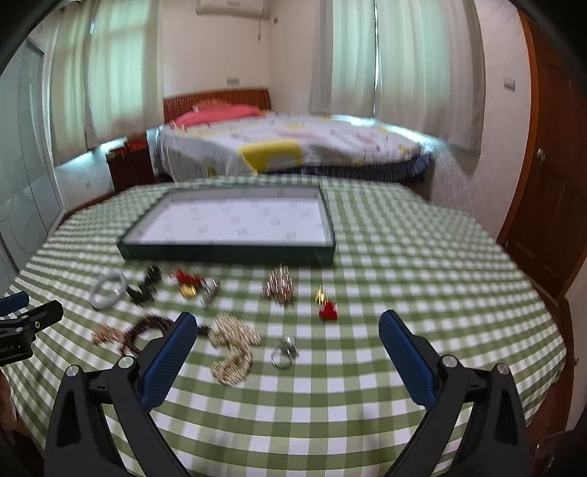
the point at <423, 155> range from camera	1.198 metres
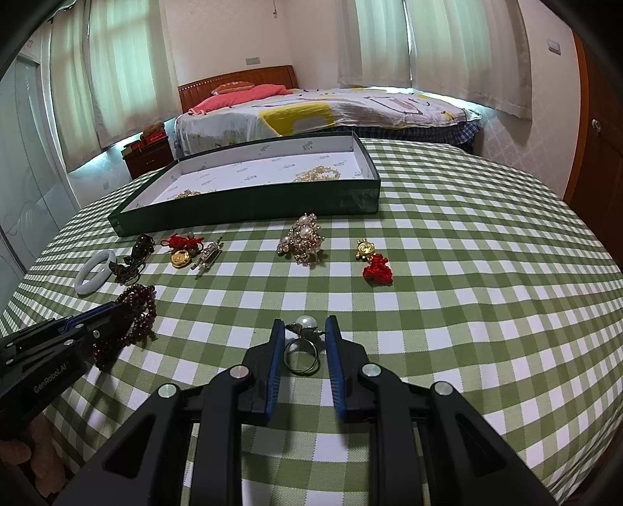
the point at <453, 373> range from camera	0.098 metres
